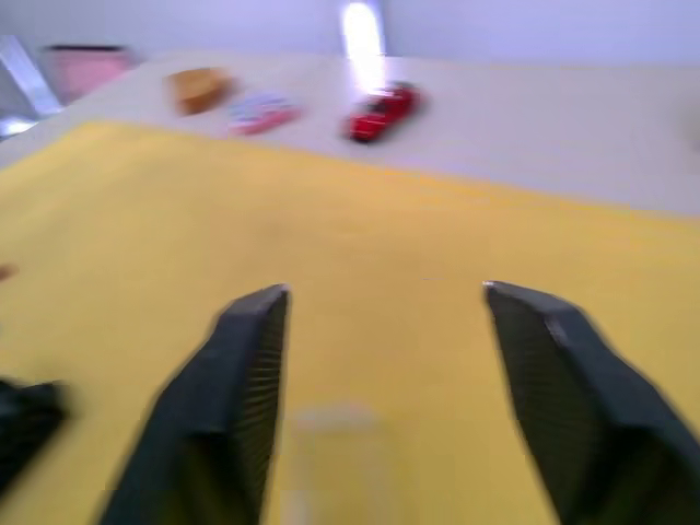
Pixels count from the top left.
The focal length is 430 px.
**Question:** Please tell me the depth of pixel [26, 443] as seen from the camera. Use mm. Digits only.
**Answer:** 233

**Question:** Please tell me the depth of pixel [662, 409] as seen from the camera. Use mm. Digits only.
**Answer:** 62

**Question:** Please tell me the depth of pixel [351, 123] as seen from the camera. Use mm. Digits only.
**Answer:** 460

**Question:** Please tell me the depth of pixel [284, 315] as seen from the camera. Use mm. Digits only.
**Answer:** 92

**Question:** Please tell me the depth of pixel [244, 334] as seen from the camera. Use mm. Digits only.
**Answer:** 70

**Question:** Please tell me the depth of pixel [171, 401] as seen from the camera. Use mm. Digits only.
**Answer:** 62

